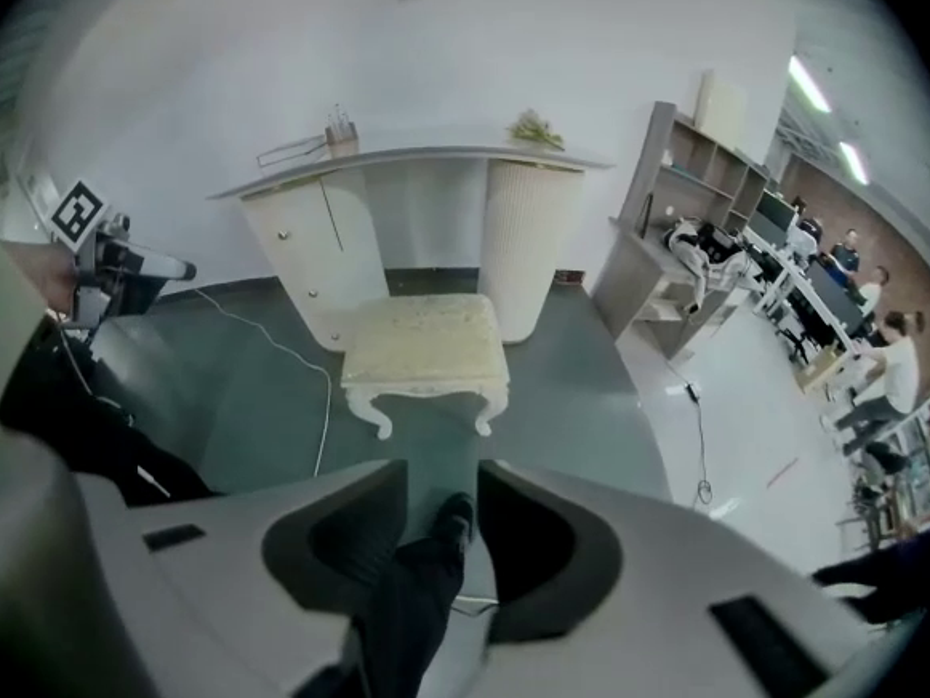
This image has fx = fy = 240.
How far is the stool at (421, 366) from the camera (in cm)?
52.1
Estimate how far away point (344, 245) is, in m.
0.696
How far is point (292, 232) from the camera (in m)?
0.579
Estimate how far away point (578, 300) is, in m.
1.284
